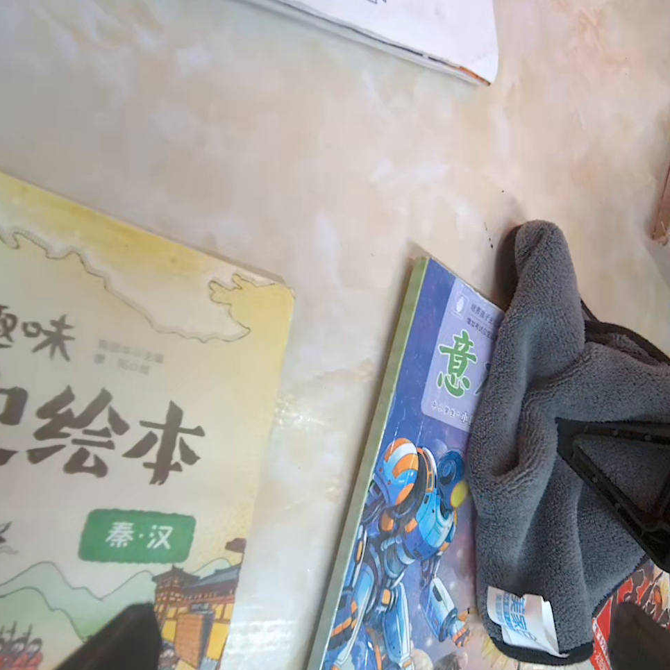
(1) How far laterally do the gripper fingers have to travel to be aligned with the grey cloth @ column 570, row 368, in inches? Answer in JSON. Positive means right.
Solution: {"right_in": 3.8}
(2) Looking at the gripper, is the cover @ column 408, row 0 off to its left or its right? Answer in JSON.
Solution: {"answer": "right"}
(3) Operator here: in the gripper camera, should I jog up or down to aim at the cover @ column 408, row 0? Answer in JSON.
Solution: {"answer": "up"}
